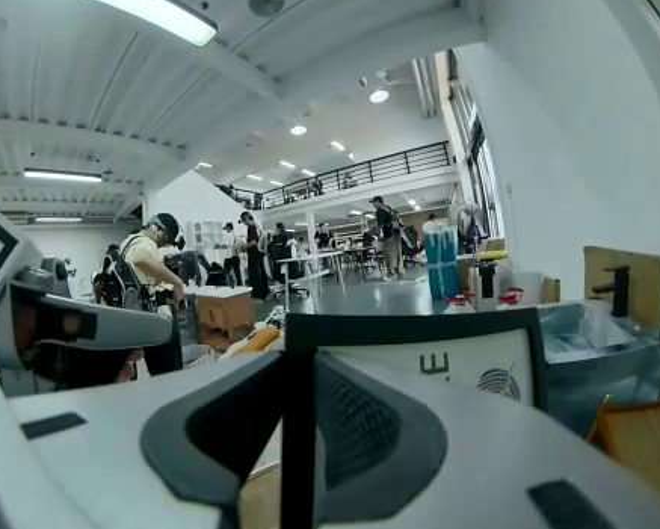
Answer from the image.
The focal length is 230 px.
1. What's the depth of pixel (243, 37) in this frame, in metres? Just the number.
1.22
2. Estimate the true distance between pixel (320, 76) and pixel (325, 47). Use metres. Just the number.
0.26
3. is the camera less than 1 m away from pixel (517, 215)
No
